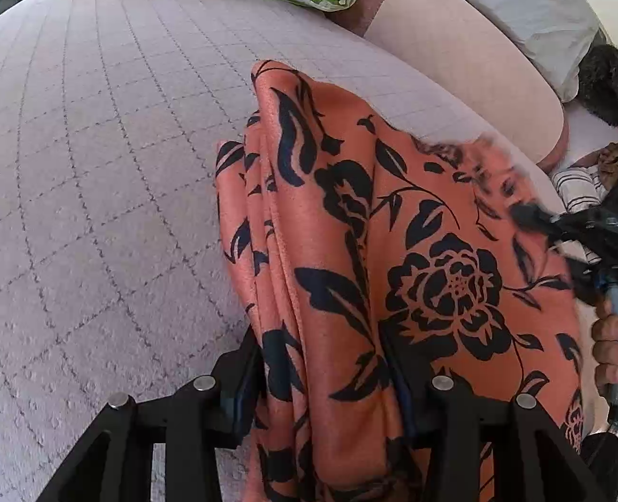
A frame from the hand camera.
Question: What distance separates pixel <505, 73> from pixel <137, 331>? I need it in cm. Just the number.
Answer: 81.3

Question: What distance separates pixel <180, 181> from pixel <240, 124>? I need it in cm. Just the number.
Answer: 6.7

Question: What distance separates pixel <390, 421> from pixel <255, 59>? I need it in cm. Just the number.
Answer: 28.8

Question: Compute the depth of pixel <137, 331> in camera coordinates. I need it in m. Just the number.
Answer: 0.100

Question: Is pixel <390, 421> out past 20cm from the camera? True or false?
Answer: false

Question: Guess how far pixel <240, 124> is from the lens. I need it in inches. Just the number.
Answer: 7.1

